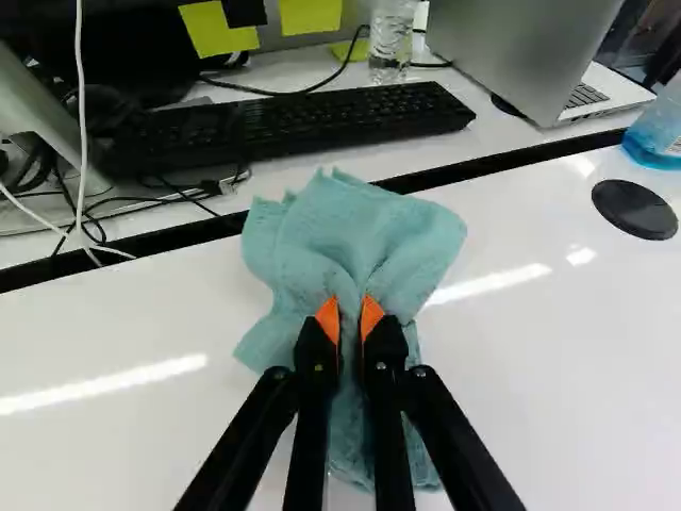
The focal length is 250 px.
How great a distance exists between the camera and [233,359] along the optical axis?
19.5cm

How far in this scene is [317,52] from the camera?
48.4 centimetres

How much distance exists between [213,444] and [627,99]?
65.0cm

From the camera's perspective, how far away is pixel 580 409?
0.175m

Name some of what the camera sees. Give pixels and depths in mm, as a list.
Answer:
- dark strip (480, 166): 320 mm
- keyboard (318, 118): 312 mm
- green towel (414, 238): 189 mm
- white table (510, 361): 193 mm

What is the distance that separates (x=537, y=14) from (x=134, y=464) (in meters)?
0.566

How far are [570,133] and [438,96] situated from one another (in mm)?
184

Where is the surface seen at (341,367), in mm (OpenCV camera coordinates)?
(-4, 53, 131)

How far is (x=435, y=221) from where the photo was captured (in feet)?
0.650

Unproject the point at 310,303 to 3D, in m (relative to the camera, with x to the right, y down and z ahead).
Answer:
(-0.027, 0.026, 0.172)

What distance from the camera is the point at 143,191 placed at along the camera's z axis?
276 mm

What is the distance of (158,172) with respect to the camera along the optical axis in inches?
11.08

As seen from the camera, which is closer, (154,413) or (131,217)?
(154,413)

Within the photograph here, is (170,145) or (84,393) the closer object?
(84,393)

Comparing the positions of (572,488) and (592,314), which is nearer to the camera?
(572,488)

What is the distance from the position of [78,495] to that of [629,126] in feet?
2.276

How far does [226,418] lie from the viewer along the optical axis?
0.175 metres

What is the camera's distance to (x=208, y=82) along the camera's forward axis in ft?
1.385
